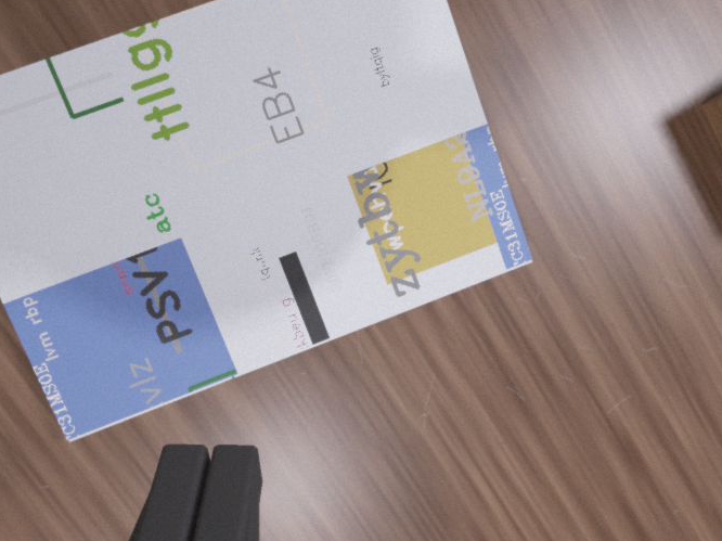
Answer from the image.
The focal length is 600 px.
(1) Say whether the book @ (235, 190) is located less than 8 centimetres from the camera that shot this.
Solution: No
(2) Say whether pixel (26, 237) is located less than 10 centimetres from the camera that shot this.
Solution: No
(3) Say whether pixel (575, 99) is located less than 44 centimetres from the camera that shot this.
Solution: Yes
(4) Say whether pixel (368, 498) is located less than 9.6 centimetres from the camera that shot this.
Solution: No
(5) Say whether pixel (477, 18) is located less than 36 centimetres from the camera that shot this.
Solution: Yes
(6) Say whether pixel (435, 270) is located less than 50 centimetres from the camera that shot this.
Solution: Yes
